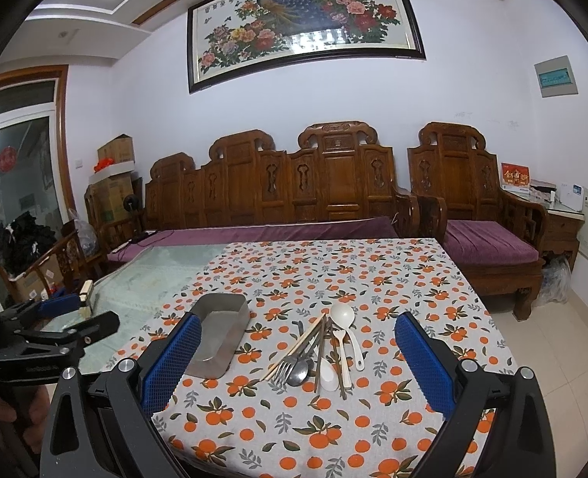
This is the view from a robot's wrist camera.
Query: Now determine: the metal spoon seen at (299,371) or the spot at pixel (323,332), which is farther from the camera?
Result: spot at pixel (323,332)
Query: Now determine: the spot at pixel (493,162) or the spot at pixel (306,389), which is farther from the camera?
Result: spot at pixel (493,162)
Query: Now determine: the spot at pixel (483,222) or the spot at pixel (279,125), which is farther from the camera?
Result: spot at pixel (279,125)
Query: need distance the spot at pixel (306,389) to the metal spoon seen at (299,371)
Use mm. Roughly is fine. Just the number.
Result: 35
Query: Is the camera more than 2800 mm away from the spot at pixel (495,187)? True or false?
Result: False
